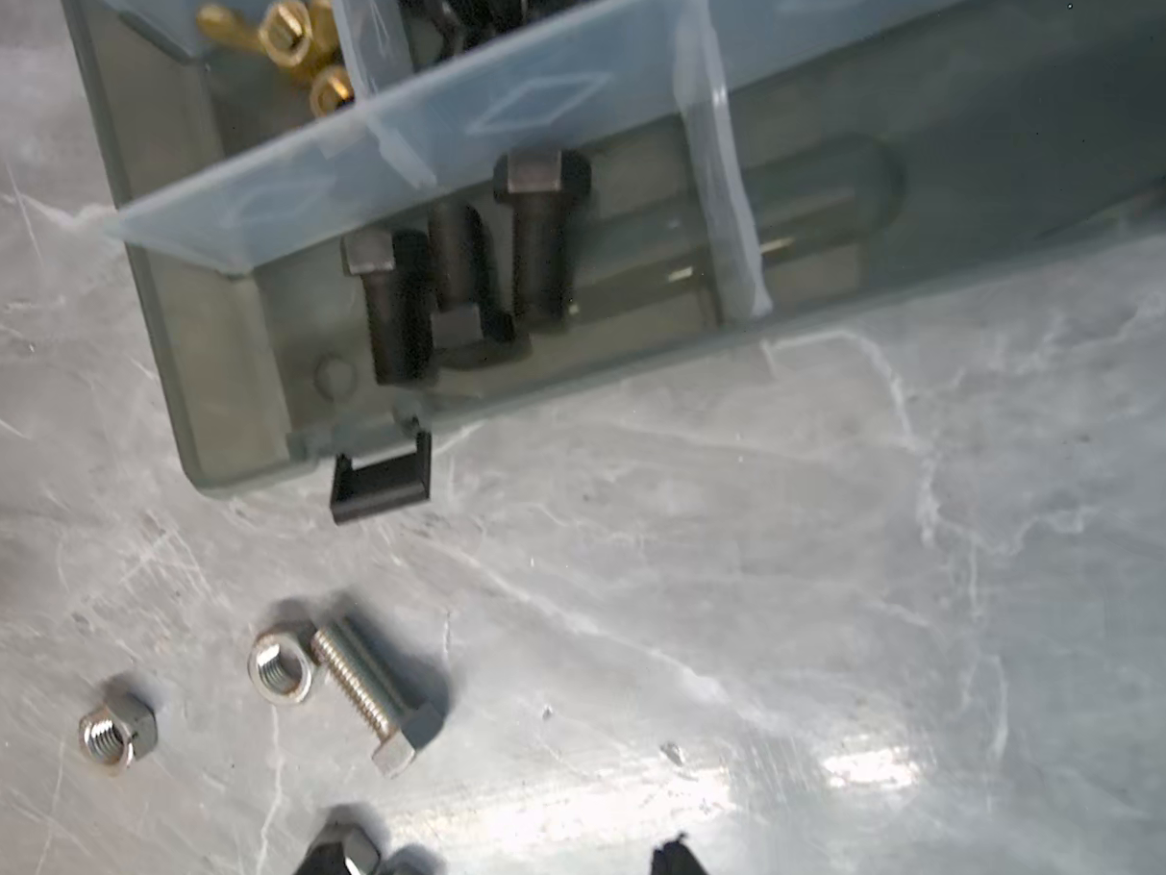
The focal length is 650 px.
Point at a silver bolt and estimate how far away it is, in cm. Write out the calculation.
Position in the image: (361, 679)
Edges: (339, 619), (414, 756)
Apparent span = sqrt((414 - 339)**2 + (756 - 619)**2) = 156 px
Actual span ~ 4.9 cm
Depth = focal length * actual span / apparent span = 650 * 4.9 / 156 = 20.4 cm
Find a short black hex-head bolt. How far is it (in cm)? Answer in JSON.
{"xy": [541, 178], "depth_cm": 16.9}
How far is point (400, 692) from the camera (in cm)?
22.5
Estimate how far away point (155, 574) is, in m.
0.242
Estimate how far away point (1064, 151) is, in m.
0.162
